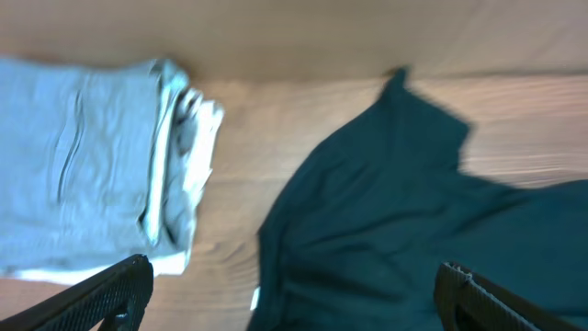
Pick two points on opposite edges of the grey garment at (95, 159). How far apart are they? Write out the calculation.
Actual size ~ 22.1 cm
Edge pixels: (95, 70), (95, 266)
Size in pixels = 266 - 70 = 196 px
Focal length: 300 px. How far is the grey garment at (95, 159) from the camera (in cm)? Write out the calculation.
Distance = focal length * actual size / size in pixels = 300 * 22.1 / 196 = 33.8 cm
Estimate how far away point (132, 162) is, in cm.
31.5
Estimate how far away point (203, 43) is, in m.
0.381
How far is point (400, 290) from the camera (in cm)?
37.6
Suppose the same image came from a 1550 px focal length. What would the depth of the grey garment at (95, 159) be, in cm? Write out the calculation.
Distance = focal length * actual size / size in pixels = 1550 * 22.1 / 196 = 174.8 cm
